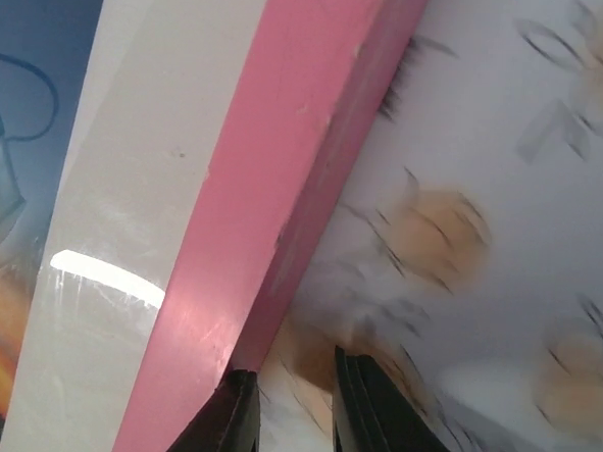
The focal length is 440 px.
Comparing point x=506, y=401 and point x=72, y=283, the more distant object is point x=72, y=283.
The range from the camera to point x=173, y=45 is 113 mm.
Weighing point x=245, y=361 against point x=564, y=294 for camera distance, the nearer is point x=564, y=294.
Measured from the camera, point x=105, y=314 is 138 mm away.
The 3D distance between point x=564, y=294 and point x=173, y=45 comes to 105 mm.
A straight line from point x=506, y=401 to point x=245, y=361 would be 56 mm long.
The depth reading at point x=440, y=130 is 84 mm.
